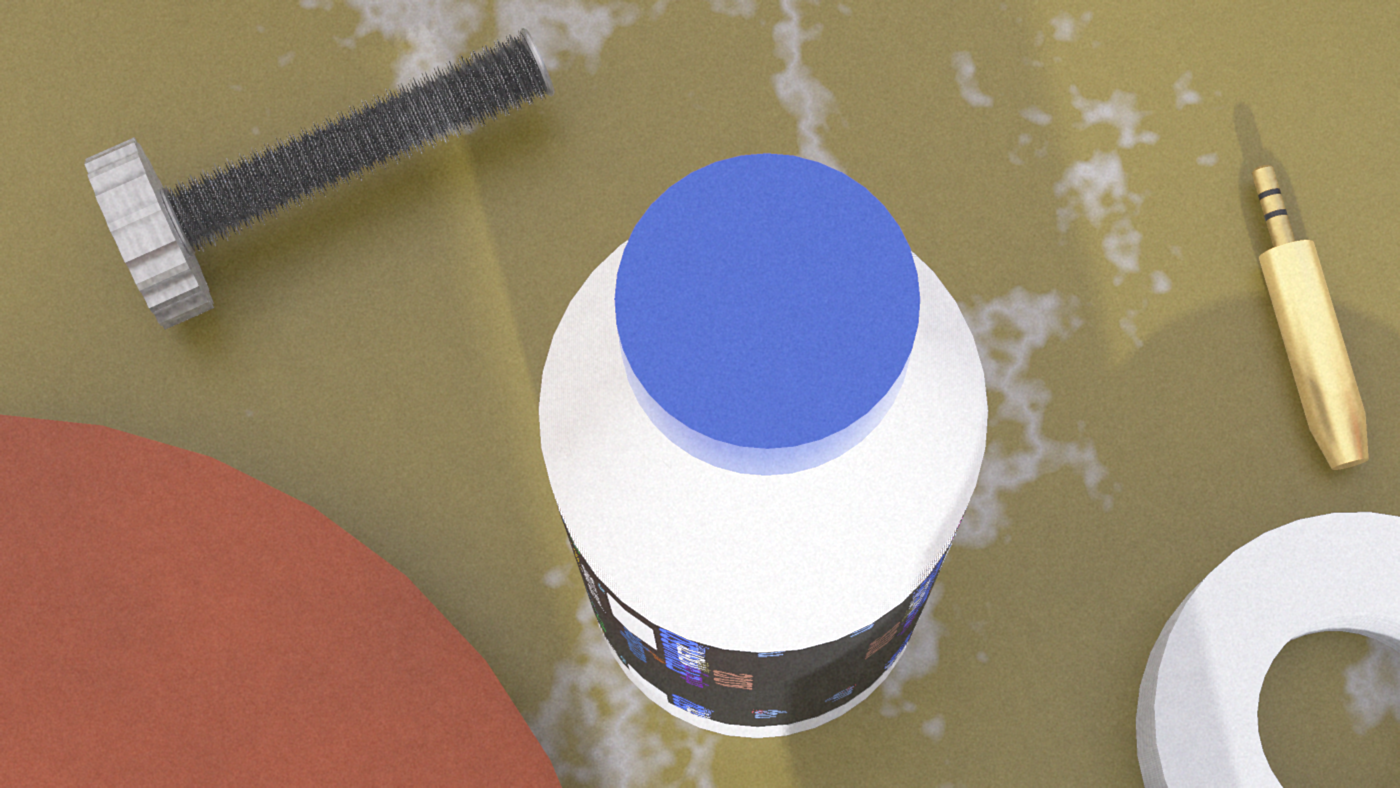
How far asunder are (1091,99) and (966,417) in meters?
0.144

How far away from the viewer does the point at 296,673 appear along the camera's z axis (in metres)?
0.401

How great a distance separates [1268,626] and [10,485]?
18.8 cm

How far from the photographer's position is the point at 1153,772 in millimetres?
398

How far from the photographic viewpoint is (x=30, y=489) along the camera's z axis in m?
0.405

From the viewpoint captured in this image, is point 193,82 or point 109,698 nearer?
point 109,698

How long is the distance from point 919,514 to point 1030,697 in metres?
0.121

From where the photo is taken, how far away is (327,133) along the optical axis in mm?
416

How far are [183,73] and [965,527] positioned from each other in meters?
0.146

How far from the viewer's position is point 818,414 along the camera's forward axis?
261 millimetres

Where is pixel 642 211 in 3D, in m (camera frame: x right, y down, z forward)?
(-0.009, -0.029, 0.430)

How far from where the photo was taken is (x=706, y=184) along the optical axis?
0.266 meters

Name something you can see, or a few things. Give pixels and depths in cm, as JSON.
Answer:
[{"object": "bottle", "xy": [762, 443], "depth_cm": 26.0}, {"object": "plug", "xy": [1311, 334], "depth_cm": 41.5}]

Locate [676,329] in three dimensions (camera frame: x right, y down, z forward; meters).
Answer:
(-0.002, -0.006, 0.263)

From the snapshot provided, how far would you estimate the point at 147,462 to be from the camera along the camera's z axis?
1.322ft

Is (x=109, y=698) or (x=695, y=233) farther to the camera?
(x=109, y=698)

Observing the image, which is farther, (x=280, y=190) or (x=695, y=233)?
(x=280, y=190)

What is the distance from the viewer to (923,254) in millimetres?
428
